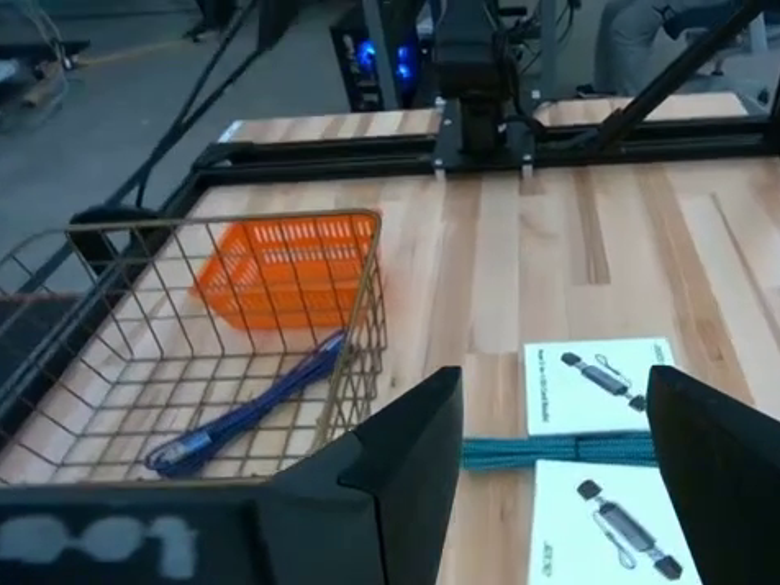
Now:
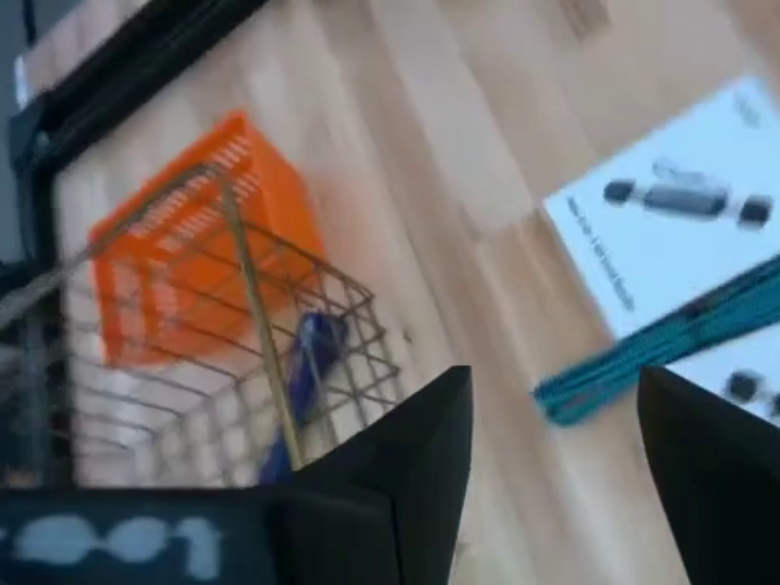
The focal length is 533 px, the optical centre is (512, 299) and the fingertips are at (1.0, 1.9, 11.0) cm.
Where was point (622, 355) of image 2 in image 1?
[526, 443]
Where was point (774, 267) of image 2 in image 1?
[637, 435]
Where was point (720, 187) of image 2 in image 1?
[627, 381]
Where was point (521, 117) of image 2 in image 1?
[535, 301]
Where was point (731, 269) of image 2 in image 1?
[614, 425]
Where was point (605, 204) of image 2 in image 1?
[560, 361]
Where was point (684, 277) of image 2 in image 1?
[585, 417]
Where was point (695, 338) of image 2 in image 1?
[575, 453]
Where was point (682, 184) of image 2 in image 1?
[607, 371]
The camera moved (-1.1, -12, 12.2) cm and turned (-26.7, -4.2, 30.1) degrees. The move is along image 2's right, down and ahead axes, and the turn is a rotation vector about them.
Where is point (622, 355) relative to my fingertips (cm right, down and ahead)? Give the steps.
In image 1: (526, 443)
Lens distortion: small
With the camera's turn undone = (526, 443) rotated by (26.7, 4.2, -30.1) degrees = (569, 164)
Disparity in y = 164 - 355 = -191 px
Pixels from centre = 164 - 299 = -135 px
Depth = (focal length * move down - pixels from centre * move ahead) / disparity = (533 * (-12) - (-135) * 12.2) / (-191) = (-6396 - (-1647)) / (-191) = -4749 / (-191) = 24.9 cm
Right of the camera = (x - centre x) * depth / focal length = (622 - 512) * 24.9 / 533 = 5.1 cm
Down from the camera = (y - centre y) * depth / focal length = (355 - 299) * 24.9 / 533 = 2.6 cm
Offset = (right, down, depth) - fingertips = (5.1, 2.6, 24.9) - (1.0, 1.9, 11.0) = (4.1, 0.7, 13.9) cm
Is that point where the fingertips would close? no
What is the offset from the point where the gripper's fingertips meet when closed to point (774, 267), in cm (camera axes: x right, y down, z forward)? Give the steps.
In image 1: (637, 435)
Lens distortion: small
With the camera's turn undone = (637, 435) rotated by (26.7, 4.2, -30.1) degrees = (668, 97)
Disparity in y = 97 - 267 = -170 px
Pixels from centre = 97 - 299 = -202 px
Depth = (focal length * move down - pixels from centre * move ahead) / disparity = (533 * (-12) - (-202) * 12.2) / (-170) = (-6396 - (-2464.4)) / (-170) = -3931.6 / (-170) = 23.1 cm
Right of the camera = (x - centre x) * depth / focal length = (774 - 512) * 23.1 / 533 = 11.4 cm
Down from the camera = (y - centre y) * depth / focal length = (267 - 299) * 23.1 / 533 = -1.4 cm
Offset = (right, down, depth) - fingertips = (11.4, -1.4, 23.1) - (1.0, 1.9, 11.0) = (10.4, -3.3, 12.1) cm
Is that point where the fingertips would close? no
